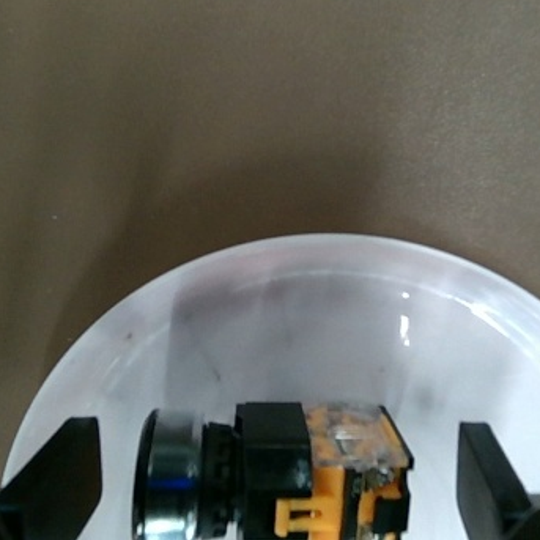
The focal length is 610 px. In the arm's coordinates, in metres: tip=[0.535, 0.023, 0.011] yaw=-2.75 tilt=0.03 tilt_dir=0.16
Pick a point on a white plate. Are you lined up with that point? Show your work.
White plate: at (403, 326)
Going straight down, the gripper lands at: (284, 436)
Error right in the image ≈ 0.033 m
Error up in the image ≈ 0.027 m
Image right, in the arm's axes = (cos(yaw), sin(yaw)) = (cos(-2.75), sin(-2.75)) = (-0.924, -0.382)
Image up, in the arm's axes = (-sin(yaw), cos(yaw)) = (0.382, -0.924)
Move = error right · image right + error up · image up = 0.033 · (-0.924, -0.382) + 0.027 · (0.382, -0.924) = (-0.020, -0.038) m
Goal = tip + move = (0.535, 0.023) + (-0.020, -0.038) = (0.515, -0.015) m
Length of the move = √((-0.020)² + (-0.038)²) = 0.043 m
Lined up (within 0.02 m)? 0.043 ≥ 0.02, so no
